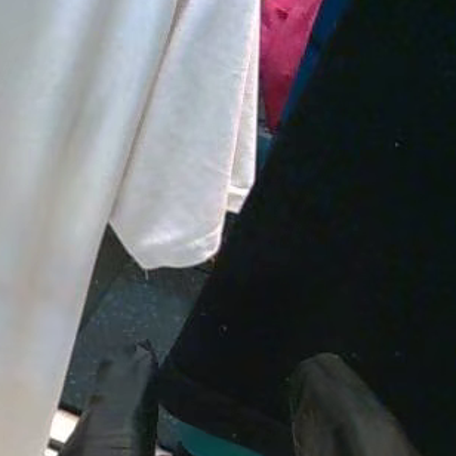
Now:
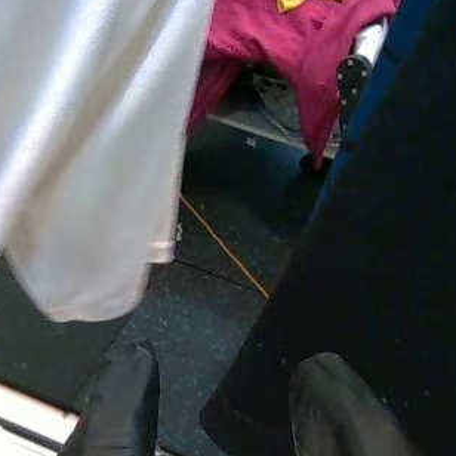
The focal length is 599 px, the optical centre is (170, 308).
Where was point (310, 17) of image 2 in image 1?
[275, 7]
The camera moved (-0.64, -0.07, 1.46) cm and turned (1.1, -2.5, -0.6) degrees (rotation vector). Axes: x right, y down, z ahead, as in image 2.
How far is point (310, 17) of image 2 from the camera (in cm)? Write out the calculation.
Match in image 1: (275, 7)
Lens distortion: small
With the camera's turn undone = (275, 7) rotated by (-1.1, 2.5, 0.6) degrees = (304, 20)
Parallax in x = 304 - 310 = -6 px, too small to triangulate
Depth by eye ≈ 103.1 cm
